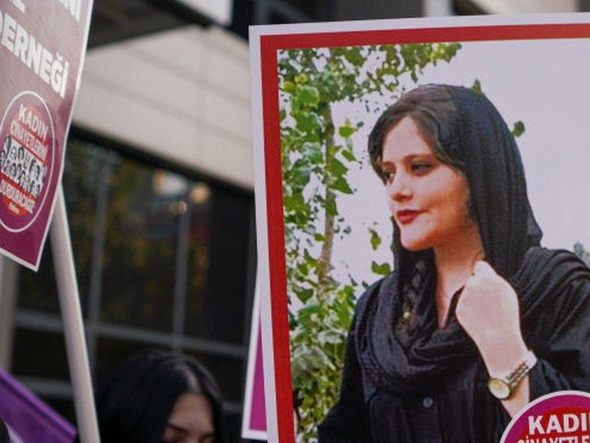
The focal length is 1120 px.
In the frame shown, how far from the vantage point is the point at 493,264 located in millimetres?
1399

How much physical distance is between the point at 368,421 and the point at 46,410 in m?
1.77

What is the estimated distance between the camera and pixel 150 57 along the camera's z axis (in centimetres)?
704

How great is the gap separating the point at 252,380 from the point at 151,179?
15.5 feet

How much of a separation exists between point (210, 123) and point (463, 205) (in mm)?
6315

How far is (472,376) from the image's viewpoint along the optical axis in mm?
1375

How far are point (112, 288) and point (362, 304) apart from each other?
5.89 metres

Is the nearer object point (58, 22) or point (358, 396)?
point (358, 396)

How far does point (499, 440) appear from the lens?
137 centimetres

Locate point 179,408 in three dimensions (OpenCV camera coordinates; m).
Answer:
(-0.31, 0.49, 2.94)

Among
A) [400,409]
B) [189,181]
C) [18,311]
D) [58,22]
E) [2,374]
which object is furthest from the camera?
[189,181]

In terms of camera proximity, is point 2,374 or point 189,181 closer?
point 2,374

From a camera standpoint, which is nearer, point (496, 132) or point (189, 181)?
point (496, 132)

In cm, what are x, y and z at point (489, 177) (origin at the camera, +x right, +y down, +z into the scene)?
(25, -6, 143)

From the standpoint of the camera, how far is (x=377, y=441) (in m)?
1.38

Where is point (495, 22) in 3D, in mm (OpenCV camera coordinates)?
(263, -261, 1474)

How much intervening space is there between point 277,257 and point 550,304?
34 cm

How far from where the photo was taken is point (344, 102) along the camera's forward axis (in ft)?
4.81

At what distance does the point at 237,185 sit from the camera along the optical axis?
7959 mm

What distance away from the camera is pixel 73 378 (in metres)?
1.68

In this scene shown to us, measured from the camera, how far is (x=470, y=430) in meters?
1.37

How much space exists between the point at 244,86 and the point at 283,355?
267 inches

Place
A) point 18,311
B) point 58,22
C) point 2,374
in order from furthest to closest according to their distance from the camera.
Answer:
point 18,311 → point 2,374 → point 58,22
